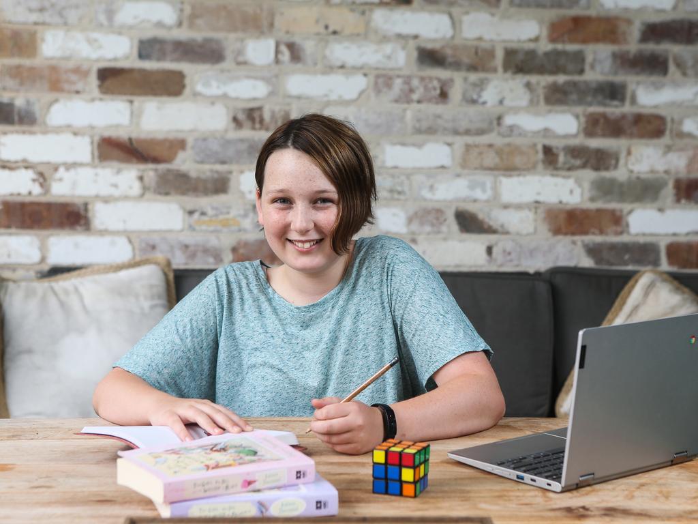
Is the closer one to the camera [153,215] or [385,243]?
[385,243]

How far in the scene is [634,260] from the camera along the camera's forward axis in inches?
96.0

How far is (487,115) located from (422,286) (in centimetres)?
106

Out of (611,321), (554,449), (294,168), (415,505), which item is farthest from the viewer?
(611,321)

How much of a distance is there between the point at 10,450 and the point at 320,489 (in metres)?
0.52

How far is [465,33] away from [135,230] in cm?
118

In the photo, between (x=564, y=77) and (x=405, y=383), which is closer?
(x=405, y=383)

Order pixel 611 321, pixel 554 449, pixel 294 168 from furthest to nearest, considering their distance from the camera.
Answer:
pixel 611 321 → pixel 294 168 → pixel 554 449

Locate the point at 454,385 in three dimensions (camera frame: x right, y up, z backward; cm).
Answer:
(18, -21, -127)

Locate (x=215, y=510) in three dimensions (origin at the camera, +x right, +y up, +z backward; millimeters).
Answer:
(-138, -257, -789)

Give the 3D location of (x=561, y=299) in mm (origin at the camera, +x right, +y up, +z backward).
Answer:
(611, -109, -2191)

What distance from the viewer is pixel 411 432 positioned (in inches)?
45.4

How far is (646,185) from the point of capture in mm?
2414

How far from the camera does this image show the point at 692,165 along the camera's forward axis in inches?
95.1

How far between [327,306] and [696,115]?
1.54 meters

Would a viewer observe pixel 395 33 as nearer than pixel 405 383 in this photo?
No

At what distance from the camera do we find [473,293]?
2.16m

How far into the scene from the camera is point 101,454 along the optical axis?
1.07m

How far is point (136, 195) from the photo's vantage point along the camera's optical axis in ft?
7.62

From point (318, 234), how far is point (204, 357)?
35cm

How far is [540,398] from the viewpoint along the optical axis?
6.98 feet

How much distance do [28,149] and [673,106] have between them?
1.99 m

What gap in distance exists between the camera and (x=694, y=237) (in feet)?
8.00
